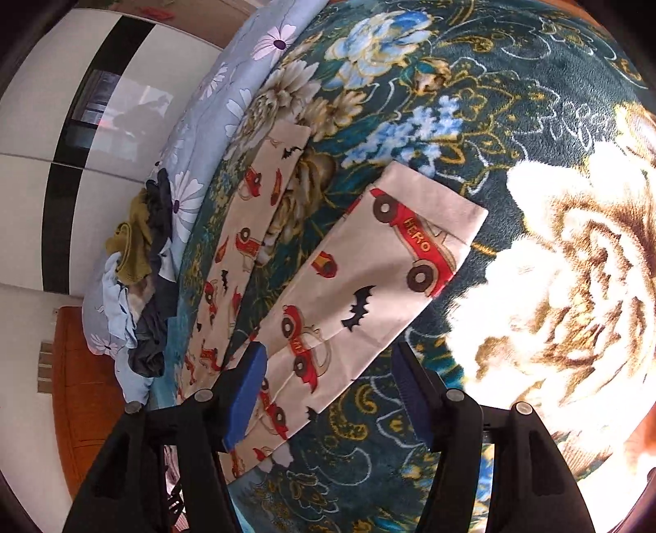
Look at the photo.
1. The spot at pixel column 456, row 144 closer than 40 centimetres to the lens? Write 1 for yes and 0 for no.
1
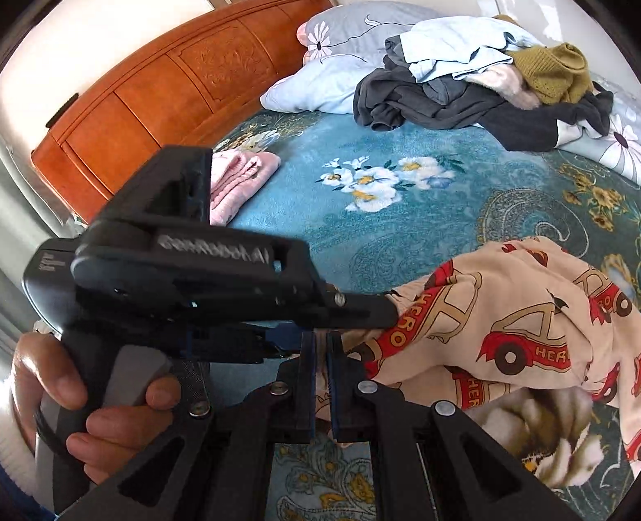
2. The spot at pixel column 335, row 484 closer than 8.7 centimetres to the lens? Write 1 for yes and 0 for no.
0
